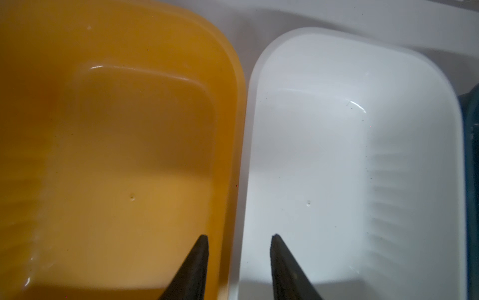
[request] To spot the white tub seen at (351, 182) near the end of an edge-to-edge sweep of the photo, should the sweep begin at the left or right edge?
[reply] left
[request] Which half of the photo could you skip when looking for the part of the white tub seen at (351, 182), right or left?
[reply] left
